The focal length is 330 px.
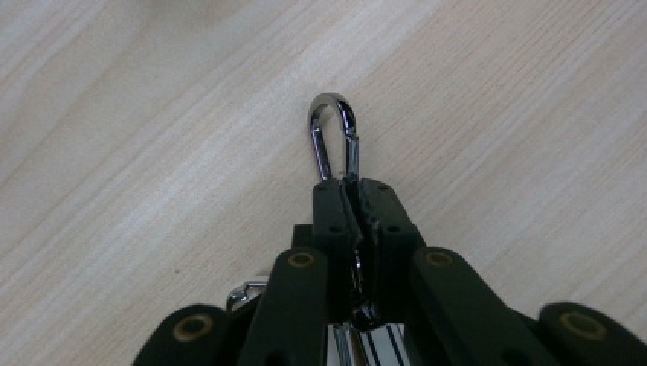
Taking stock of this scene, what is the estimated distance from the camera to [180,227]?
4.66 inches

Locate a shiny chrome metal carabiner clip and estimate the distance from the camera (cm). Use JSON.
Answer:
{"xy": [333, 138], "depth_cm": 12.0}

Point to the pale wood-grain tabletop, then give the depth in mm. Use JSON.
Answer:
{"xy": [154, 153], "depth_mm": 118}

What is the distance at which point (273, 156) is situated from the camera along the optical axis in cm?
12.0

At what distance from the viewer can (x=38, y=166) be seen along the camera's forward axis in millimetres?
117

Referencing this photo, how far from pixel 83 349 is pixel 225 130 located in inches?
3.65

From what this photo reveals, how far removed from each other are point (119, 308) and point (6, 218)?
0.051 meters

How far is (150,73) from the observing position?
11.8 cm

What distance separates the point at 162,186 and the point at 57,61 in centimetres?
5.9

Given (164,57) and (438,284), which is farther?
(164,57)

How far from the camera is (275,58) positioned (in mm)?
120

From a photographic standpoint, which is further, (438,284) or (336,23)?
(336,23)

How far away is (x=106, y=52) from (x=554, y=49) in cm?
16.5

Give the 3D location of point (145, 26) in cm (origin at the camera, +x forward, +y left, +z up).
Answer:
(11.9, 6.4, 5.7)

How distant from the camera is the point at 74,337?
116mm

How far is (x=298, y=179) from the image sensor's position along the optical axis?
0.393 feet

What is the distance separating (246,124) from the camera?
0.119m

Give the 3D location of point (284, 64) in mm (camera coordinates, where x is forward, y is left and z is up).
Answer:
(120, 14, 43)
